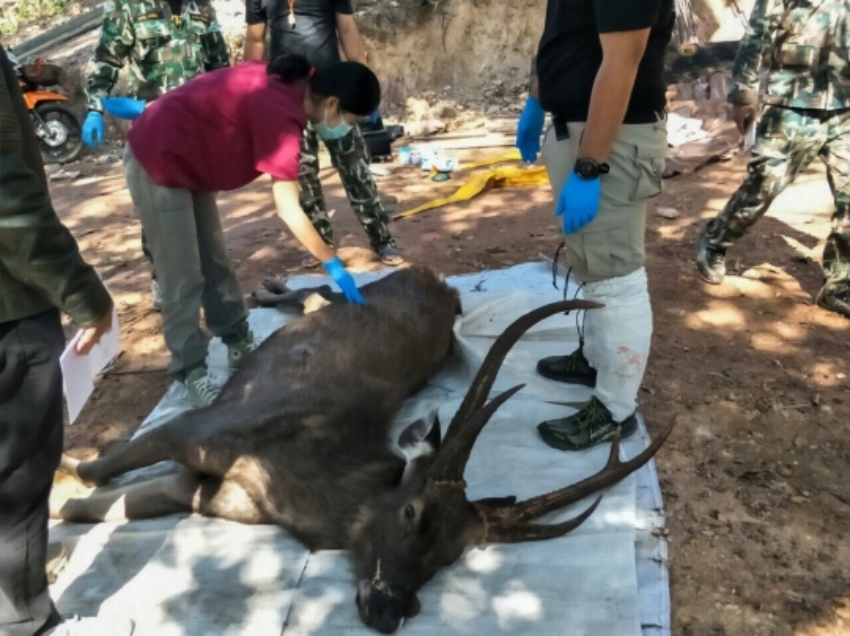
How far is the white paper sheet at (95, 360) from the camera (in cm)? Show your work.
Opposite edges: (114, 307), (69, 423)
True span ≈ 36.0 cm
Span in pixels = √((114 - 69)² + (423 - 307)²) = 124 px
Focal length ≈ 780 px
Depth = focal length × true span / span in pixels = 780 × 36.0 / 124 = 226.5 cm
